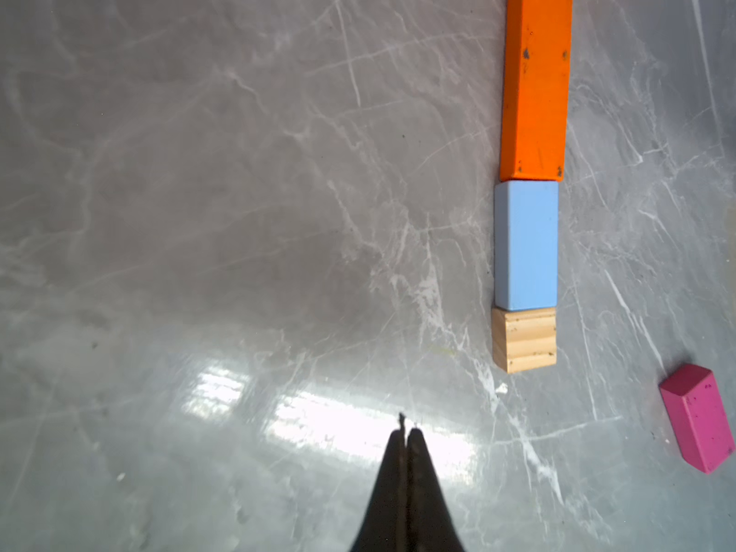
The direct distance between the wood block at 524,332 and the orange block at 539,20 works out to 14.1 centimetres.
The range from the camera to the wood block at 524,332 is 15.8 centimetres.
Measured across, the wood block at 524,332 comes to 3.3 centimetres.
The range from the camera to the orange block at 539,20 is 14.7 centimetres.
